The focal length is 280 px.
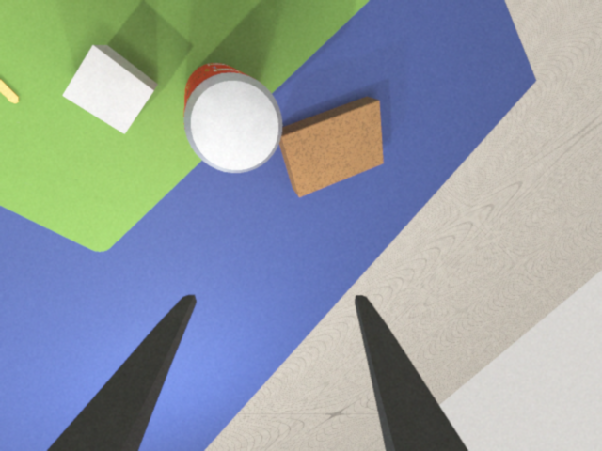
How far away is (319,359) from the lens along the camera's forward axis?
212.0 centimetres

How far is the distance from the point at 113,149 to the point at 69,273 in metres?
0.17

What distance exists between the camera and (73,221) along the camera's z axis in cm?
29.8

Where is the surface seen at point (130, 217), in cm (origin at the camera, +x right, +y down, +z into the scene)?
(-19.5, -0.9, 31.5)

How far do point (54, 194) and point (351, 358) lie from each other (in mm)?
2391

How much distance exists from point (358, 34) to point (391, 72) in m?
0.06

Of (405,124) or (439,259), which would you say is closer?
(405,124)

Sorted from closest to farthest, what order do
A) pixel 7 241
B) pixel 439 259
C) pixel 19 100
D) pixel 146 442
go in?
1. pixel 19 100
2. pixel 7 241
3. pixel 146 442
4. pixel 439 259

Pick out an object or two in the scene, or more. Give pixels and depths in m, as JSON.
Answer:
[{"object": "can", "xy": [230, 118], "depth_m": 0.182}, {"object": "box", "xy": [333, 145], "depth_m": 0.320}, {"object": "block", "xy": [110, 87], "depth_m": 0.214}]

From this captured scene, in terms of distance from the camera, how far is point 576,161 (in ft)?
6.15

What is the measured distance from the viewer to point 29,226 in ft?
0.94

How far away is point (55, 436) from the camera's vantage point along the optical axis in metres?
0.47

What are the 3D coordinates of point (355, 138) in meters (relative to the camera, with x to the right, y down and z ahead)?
(0.064, -0.102, 0.325)

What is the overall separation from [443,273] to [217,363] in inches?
78.05

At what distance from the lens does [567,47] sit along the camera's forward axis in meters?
1.36

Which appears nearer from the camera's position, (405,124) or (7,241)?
(7,241)

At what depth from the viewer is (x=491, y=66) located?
0.37 metres

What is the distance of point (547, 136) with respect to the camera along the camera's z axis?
165.0 centimetres
